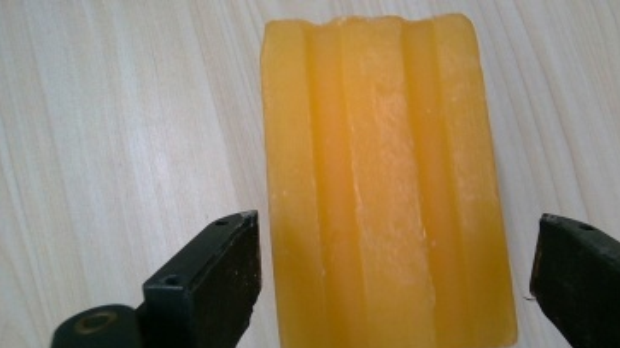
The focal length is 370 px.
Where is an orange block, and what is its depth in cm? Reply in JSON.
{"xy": [391, 258], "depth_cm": 10.8}
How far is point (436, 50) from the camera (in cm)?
11.7
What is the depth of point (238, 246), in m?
0.082
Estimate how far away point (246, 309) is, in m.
0.088
